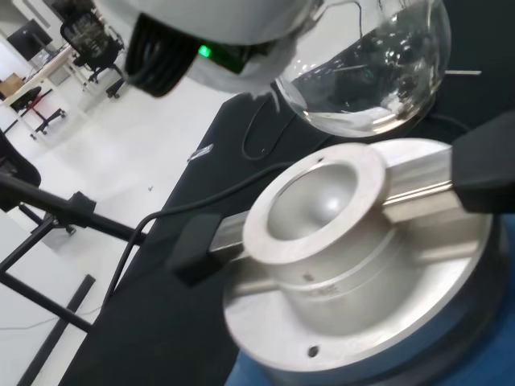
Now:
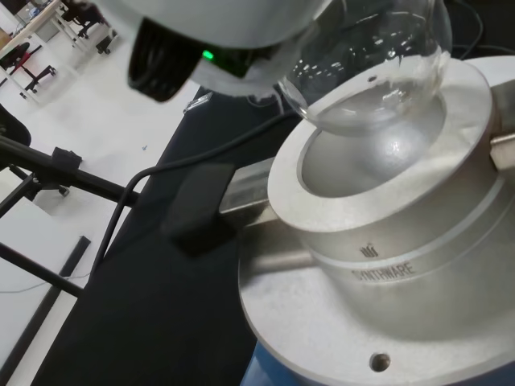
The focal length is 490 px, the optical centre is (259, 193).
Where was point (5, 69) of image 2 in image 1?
[16, 111]
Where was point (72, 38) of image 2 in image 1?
[83, 82]
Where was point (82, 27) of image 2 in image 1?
[93, 73]
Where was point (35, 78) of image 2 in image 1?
[45, 120]
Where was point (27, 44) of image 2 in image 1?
[39, 88]
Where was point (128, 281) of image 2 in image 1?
[136, 312]
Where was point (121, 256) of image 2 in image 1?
[130, 290]
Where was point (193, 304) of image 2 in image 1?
[192, 330]
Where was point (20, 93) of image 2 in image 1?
[30, 135]
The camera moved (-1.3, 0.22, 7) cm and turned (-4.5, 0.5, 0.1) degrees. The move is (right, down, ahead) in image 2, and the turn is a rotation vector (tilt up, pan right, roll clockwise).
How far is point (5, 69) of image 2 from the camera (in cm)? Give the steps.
Match in image 1: (16, 111)
Lens distortion: small
Without the rotation = (16, 111) rotated by (4.5, -0.5, -0.1) degrees = (6, 71)
Parallax in y = 71 - 69 = 2 px, too small to triangulate
Depth by eye ≈ 596.4 cm
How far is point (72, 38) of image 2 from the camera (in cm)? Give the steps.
Match in image 1: (83, 82)
Lens distortion: small
Without the rotation = (83, 82) rotated by (4.5, -0.5, -0.1) degrees = (74, 41)
Parallax in y = 41 - 38 = 3 px, too small to triangulate
Depth by eye ≈ 619.3 cm
